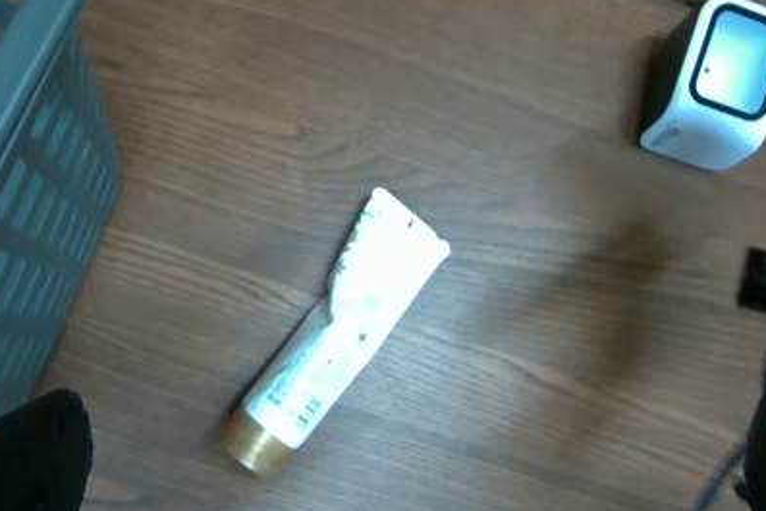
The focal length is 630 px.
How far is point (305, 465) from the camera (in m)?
0.44
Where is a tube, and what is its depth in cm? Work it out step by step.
Pixel: (394, 253)
Endpoints: (237, 458), (415, 216)
Apparent size = sqrt((415 - 237)^2 + (458 - 216)^2) = 300 px
Physical size: about 20.8 cm
Distance from the camera = focal length * physical size / apparent size = 630 * 20.8 / 300 = 43.7 cm
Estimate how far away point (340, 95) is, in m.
0.52
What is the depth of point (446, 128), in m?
0.53
